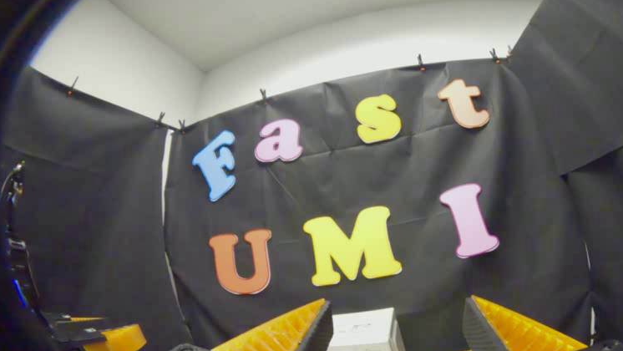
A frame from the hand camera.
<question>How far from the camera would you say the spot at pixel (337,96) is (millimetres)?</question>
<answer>~1238 millimetres</answer>
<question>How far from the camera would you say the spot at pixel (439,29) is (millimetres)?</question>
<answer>~1518 millimetres</answer>
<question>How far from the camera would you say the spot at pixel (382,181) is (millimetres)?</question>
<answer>~1023 millimetres</answer>
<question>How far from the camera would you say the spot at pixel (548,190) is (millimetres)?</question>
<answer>~699 millimetres</answer>
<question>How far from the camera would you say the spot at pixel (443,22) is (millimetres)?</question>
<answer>~1551 millimetres</answer>
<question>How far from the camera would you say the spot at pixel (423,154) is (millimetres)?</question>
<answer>~985 millimetres</answer>
